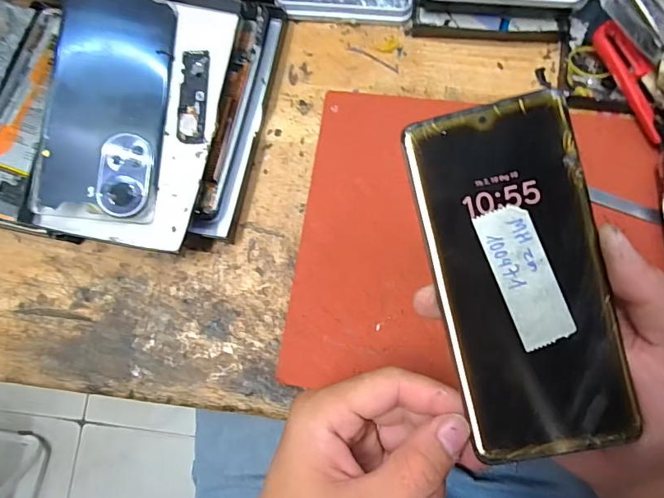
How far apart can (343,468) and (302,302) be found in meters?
0.109

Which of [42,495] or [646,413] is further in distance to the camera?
[42,495]

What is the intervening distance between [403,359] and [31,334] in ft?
0.811

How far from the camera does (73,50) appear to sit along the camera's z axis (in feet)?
0.936

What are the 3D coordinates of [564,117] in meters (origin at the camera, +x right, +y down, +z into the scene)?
(0.103, -0.058, 0.205)

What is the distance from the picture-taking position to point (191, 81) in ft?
1.015

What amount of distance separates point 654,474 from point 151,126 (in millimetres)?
336

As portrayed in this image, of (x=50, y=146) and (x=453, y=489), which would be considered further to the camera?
(x=453, y=489)

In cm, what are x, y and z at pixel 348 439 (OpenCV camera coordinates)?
(0.8, 9.1, 21.9)

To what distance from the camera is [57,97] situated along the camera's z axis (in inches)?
11.09

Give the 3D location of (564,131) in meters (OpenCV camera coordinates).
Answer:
(0.102, -0.052, 0.204)

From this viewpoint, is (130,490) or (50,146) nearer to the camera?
(50,146)

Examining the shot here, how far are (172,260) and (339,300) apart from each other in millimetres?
118

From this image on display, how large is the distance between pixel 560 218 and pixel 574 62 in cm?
16.7

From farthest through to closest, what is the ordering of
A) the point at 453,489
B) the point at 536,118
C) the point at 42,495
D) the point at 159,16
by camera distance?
the point at 42,495
the point at 453,489
the point at 159,16
the point at 536,118

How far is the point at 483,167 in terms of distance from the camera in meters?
0.209

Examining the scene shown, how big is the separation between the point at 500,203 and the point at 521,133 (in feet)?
0.105

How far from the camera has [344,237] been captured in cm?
30.2

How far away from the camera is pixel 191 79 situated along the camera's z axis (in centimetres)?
31.0

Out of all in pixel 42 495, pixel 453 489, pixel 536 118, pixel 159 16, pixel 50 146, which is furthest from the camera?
pixel 42 495

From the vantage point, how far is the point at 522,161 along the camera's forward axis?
0.678 ft

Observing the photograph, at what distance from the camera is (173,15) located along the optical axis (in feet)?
1.030

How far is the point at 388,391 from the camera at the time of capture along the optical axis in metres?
0.221
